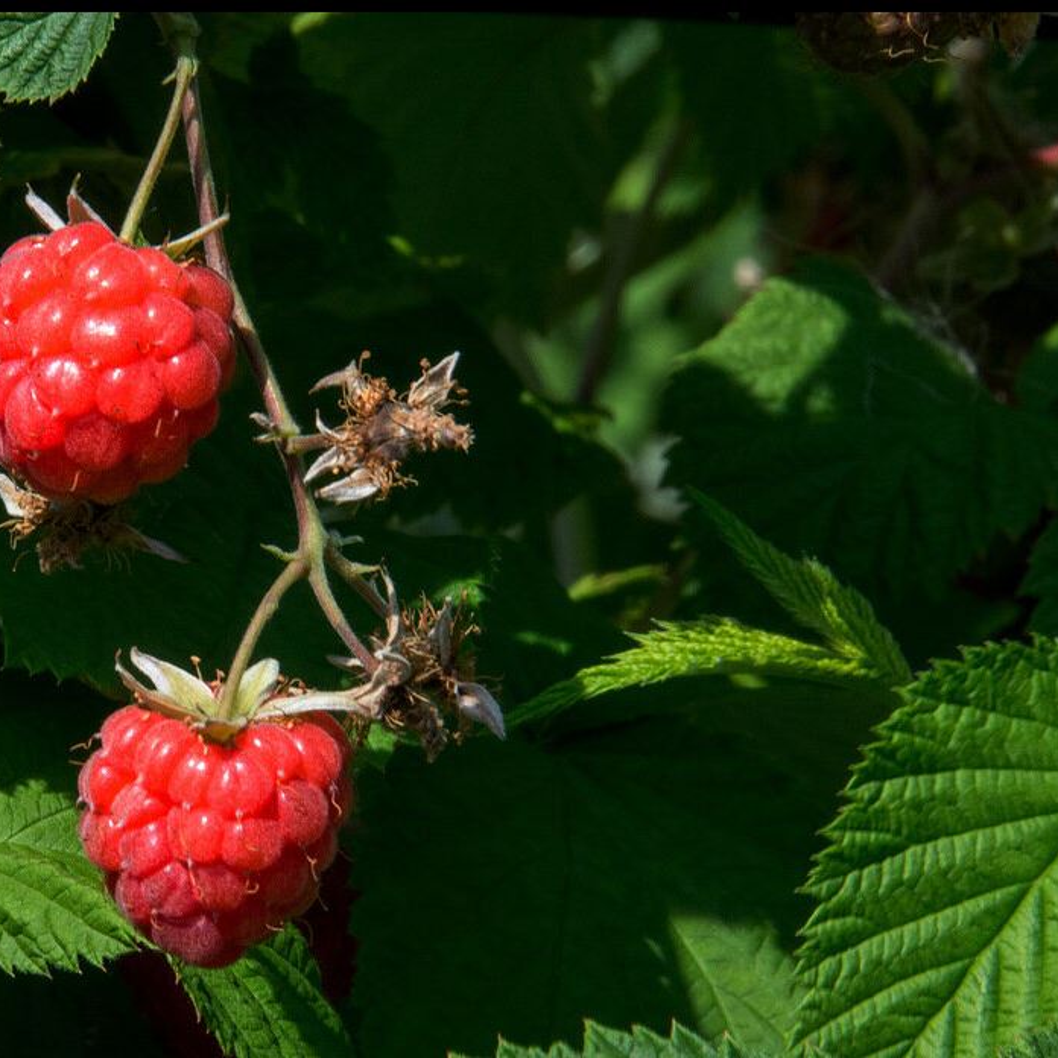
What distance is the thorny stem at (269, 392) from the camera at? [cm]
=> Approx. 21.6 centimeters.
